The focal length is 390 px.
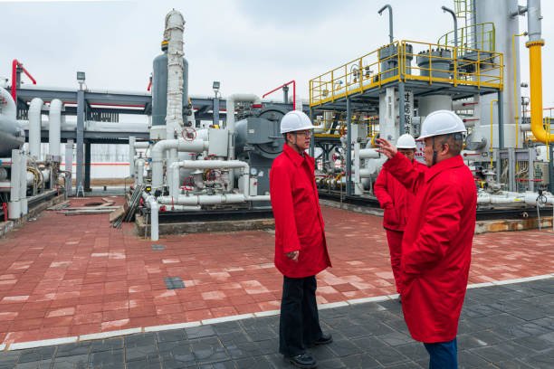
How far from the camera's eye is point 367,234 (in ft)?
29.9

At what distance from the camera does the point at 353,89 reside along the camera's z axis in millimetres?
14219

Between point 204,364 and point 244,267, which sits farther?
point 244,267

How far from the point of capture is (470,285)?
203 inches

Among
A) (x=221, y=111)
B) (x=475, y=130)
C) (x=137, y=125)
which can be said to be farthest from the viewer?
(x=221, y=111)

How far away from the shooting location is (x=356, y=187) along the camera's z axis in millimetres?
13523

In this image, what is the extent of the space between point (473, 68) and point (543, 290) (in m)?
13.6

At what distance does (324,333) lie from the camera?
11.5 feet

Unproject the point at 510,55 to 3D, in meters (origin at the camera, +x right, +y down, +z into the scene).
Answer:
(10.06, -5.57, 16.77)

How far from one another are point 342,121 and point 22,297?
55.3 ft

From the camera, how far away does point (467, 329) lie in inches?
144

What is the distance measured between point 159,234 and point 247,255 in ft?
9.22

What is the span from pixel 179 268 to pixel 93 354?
2.77m

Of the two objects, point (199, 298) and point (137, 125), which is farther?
point (137, 125)

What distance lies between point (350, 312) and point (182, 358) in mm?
1840

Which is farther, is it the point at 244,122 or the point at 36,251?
the point at 244,122

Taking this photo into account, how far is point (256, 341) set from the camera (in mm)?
3395

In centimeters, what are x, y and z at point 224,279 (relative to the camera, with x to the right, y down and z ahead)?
(-71, 131, 533)

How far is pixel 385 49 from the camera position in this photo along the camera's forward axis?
12.5 m

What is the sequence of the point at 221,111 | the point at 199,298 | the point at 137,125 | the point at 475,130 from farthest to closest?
the point at 221,111 > the point at 137,125 > the point at 475,130 > the point at 199,298

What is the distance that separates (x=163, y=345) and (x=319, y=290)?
216 cm

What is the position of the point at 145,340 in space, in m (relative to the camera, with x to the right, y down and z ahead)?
(-1.16, 1.38, 3.43)

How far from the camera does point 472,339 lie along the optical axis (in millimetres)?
3438
